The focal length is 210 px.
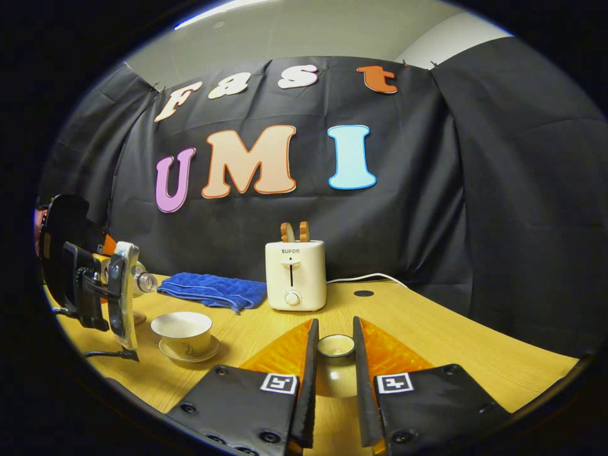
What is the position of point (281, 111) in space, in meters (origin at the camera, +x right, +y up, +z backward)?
(-0.124, 0.590, -0.773)

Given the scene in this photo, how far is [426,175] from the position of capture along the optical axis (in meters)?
0.705

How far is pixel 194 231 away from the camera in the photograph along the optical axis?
807 mm

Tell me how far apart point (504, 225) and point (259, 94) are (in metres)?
1.250

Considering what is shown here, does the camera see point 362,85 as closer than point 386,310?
No

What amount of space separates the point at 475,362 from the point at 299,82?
125.1cm

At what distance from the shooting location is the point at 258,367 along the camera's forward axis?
76 mm

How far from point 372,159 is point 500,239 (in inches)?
24.47

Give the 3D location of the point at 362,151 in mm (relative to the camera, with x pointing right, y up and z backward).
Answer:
(226, 356, -743)

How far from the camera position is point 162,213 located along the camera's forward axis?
824mm

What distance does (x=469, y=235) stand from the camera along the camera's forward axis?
2.158ft

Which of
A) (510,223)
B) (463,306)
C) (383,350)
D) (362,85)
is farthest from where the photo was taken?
(362,85)

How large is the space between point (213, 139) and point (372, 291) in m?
0.932

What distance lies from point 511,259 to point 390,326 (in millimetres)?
577

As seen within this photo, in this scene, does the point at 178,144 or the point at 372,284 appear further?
the point at 178,144

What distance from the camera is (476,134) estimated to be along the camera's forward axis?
0.544 metres

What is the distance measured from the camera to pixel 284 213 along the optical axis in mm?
771

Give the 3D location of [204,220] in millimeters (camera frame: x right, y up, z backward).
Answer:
(-425, 36, -795)

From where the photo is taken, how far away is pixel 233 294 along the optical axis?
1.579ft

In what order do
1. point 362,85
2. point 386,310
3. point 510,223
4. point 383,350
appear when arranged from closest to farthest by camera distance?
1. point 383,350
2. point 386,310
3. point 510,223
4. point 362,85

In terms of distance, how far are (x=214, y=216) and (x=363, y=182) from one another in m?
0.618

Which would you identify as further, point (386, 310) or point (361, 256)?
point (361, 256)

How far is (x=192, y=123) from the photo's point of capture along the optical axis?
81.1 centimetres
